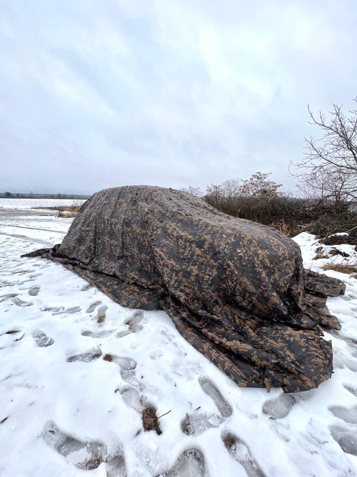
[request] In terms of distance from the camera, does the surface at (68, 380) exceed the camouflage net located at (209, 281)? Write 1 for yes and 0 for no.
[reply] 0
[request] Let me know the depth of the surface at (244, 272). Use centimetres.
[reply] 241.4 centimetres.
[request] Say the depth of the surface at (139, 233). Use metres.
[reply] 3.329 metres.
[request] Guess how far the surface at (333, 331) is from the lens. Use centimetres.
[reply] 256.9 centimetres.
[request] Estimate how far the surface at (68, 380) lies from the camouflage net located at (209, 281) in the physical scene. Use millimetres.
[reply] 1564 millimetres.
